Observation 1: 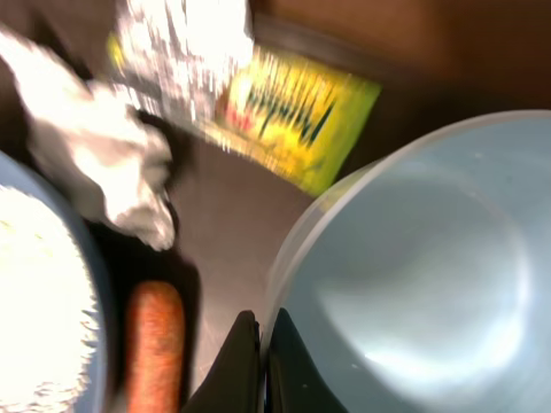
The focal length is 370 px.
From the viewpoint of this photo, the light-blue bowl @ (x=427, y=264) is 0.13 meters away.
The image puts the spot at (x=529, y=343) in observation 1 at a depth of 0.13 meters.
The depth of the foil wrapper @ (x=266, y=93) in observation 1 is 0.19 meters.
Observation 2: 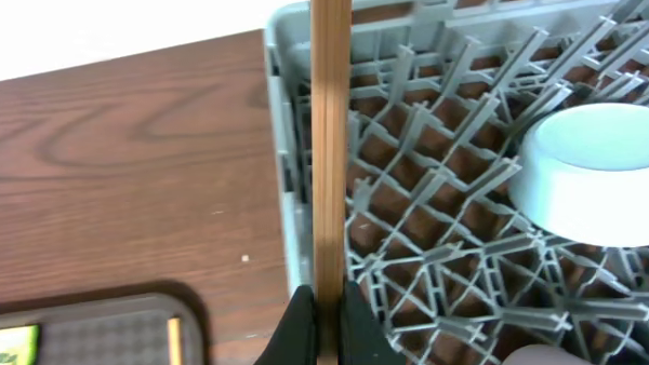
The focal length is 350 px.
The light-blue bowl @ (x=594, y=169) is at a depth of 0.22 meters.
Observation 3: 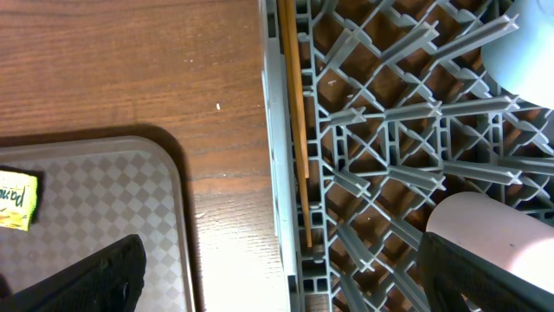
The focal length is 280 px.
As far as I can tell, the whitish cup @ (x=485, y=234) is 0.20 meters from the camera.
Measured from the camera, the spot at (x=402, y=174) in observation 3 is 0.24 meters away.
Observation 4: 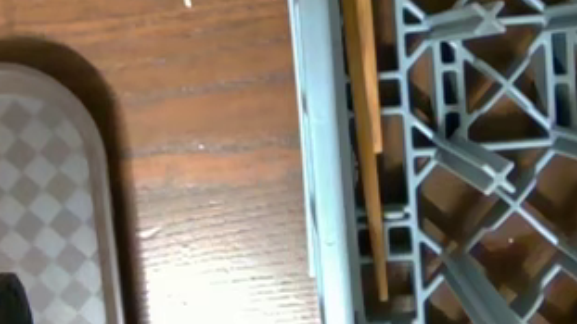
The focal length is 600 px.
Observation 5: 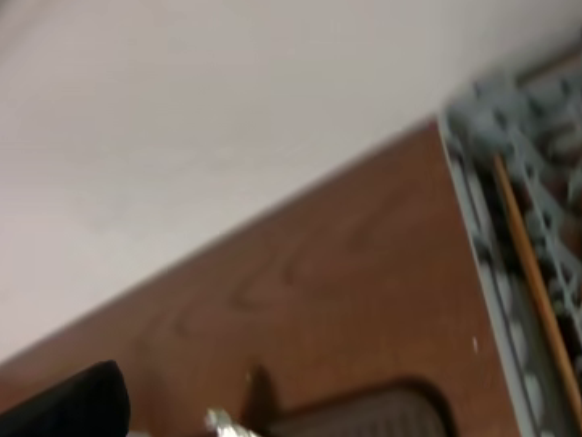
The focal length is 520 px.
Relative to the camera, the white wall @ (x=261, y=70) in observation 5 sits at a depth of 0.51 meters.
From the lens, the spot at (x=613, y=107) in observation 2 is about 0.25 meters away.
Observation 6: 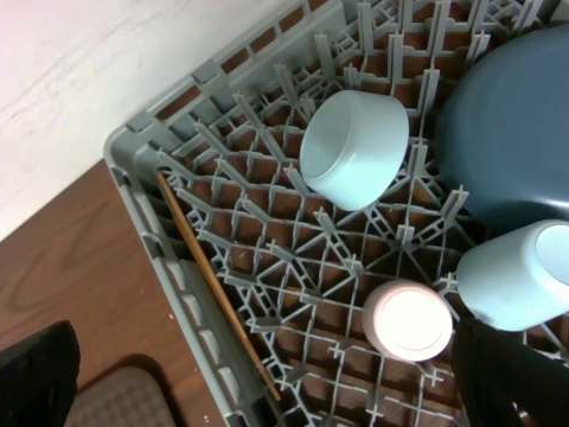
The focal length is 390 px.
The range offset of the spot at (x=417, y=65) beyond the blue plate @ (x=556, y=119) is 0.14 meters.
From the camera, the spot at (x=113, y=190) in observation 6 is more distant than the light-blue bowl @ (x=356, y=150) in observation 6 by 0.20 meters.
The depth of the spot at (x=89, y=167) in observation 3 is 0.29 meters.
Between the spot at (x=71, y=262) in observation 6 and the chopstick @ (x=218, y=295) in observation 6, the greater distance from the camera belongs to the spot at (x=71, y=262) in observation 6.
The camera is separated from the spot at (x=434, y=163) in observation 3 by 0.27 meters.
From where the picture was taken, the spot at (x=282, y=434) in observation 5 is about 0.58 meters away.
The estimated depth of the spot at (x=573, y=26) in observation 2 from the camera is 0.34 meters.
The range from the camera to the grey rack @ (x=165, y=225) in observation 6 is 0.44 meters.
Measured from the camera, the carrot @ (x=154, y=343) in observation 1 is 0.17 meters away.
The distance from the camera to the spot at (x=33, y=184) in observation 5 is 0.64 meters.
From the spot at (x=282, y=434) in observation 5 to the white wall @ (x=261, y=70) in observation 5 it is 0.38 meters.
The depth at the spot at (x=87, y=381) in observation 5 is 0.09 meters.
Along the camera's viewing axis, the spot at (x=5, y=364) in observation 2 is 0.30 meters out.
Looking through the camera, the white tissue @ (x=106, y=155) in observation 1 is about 0.17 meters away.
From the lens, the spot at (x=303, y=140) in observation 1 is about 0.19 meters away.
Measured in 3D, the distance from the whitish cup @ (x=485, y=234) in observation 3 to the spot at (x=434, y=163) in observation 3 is 0.08 meters.
